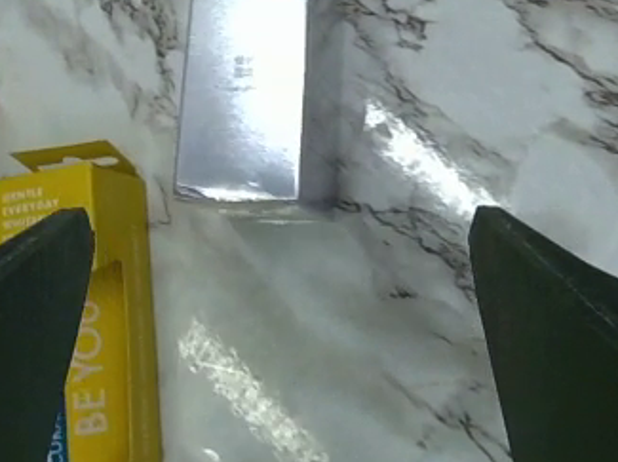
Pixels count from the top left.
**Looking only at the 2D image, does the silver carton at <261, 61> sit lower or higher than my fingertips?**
higher

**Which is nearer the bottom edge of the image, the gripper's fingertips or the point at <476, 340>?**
the point at <476, 340>

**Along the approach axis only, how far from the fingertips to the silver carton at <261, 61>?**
7.1 cm

